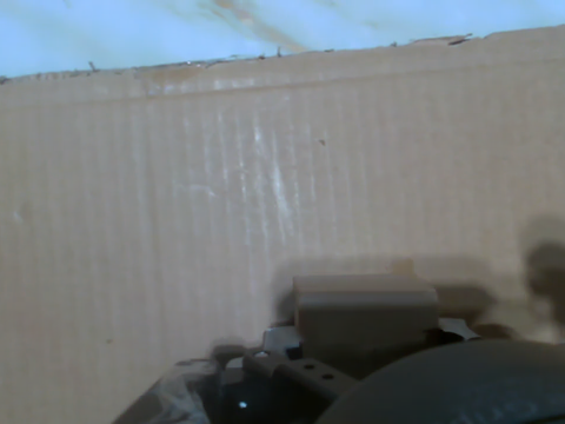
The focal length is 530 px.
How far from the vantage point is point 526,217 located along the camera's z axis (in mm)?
245

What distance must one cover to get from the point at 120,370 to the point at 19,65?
0.147m

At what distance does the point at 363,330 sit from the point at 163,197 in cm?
11.4

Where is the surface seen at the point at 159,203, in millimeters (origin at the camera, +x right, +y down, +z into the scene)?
(-56, -4, 241)

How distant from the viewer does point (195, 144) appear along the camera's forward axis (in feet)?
0.796

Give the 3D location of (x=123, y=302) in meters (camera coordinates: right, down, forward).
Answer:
(-0.072, 0.041, 0.239)

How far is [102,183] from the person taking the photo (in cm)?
24.1

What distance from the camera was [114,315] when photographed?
0.239m

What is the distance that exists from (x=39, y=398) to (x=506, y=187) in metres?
0.231

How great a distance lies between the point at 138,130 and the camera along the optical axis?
24.2 centimetres

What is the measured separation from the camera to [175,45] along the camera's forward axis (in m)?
0.246

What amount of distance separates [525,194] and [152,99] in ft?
0.575

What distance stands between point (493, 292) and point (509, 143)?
0.068 meters

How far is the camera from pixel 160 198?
9.50 inches

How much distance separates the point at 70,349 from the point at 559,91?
0.251 metres

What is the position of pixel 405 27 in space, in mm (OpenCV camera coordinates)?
(57, -85, 249)

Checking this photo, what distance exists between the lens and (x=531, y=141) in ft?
0.809

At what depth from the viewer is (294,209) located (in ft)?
0.796
